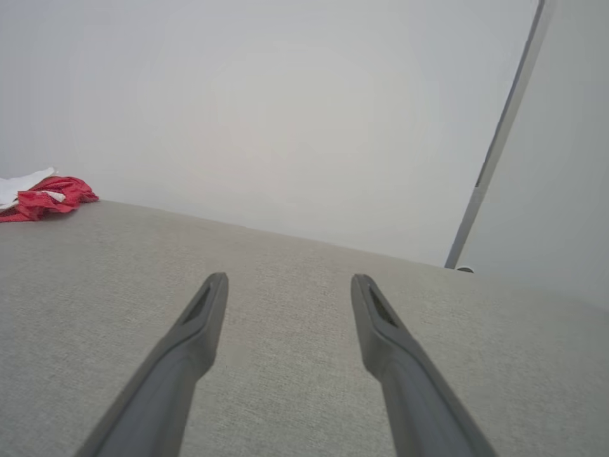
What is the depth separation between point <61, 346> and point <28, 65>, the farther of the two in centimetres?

39.8

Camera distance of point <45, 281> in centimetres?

30.6

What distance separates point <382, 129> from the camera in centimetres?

58.4

